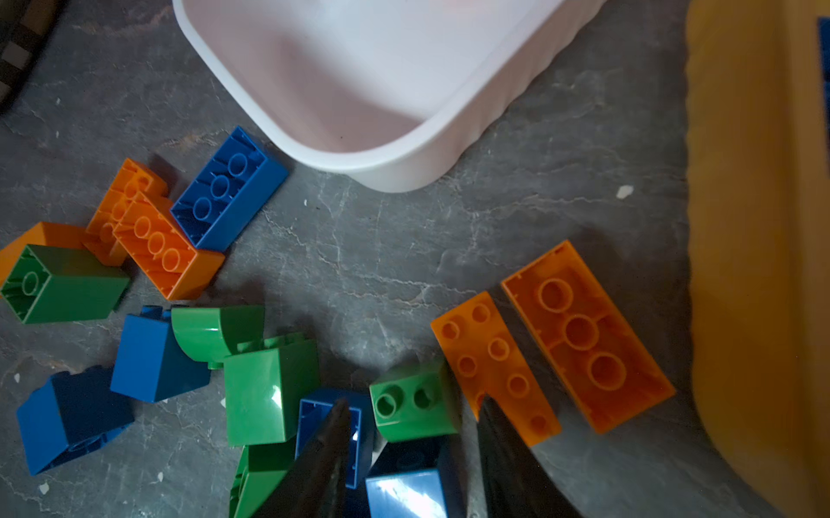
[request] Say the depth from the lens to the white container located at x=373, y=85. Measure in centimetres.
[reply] 17.4 centimetres
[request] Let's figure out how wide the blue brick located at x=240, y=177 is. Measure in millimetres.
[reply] 40 millimetres
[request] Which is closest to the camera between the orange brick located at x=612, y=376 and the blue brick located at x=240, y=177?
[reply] the orange brick
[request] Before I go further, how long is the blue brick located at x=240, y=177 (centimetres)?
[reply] 6.6 centimetres
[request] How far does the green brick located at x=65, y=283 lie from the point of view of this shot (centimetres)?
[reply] 17.4 centimetres
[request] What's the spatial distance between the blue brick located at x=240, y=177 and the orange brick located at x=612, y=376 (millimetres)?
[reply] 205 millimetres
